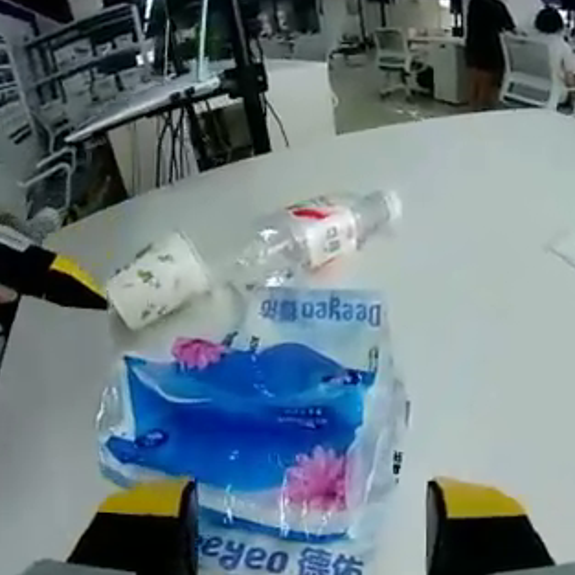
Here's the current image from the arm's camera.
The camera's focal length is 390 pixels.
- the bottle at (316, 230) maximum length: 19 centimeters
- breadth of the bottle at (316, 230): 6 centimeters
- the cup at (166, 274) camera distance: 30 centimeters
- the bottle at (316, 230) range from camera: 32 centimeters
